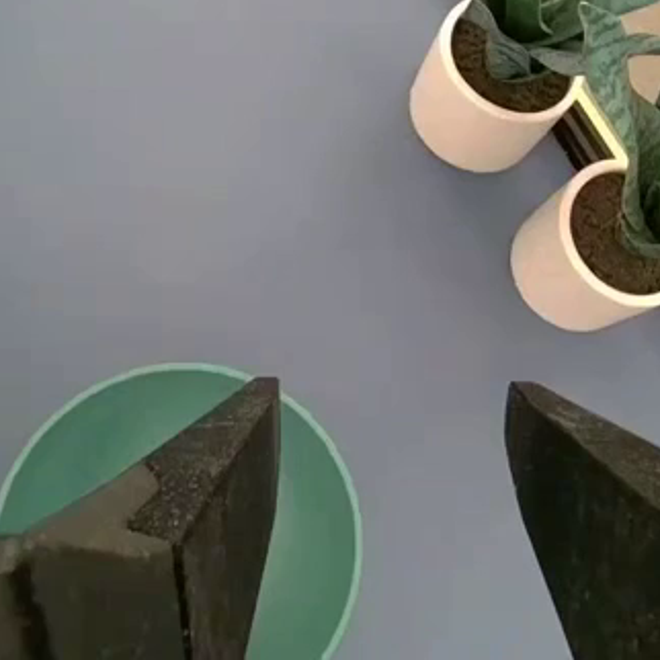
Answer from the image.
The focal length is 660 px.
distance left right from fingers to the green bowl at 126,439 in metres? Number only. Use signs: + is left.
0.110
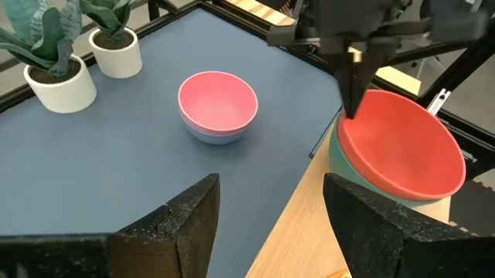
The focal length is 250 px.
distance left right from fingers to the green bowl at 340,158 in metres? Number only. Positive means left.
-0.099
